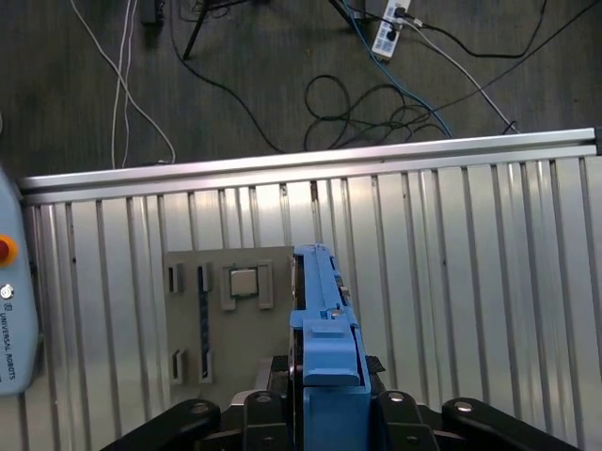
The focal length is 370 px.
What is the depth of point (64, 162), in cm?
132.3
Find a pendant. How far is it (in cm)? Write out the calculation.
Position in the image: (14, 329)
Opposite edges: (19, 192), (19, 394)
Size in the image = 394 - 192 = 202 px
Actual size ≈ 24.4 cm
Depth = focal length · actual size / size in the image = 370 · 24.4 / 202 = 44.7 cm
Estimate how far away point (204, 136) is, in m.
1.33
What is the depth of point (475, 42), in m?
1.36
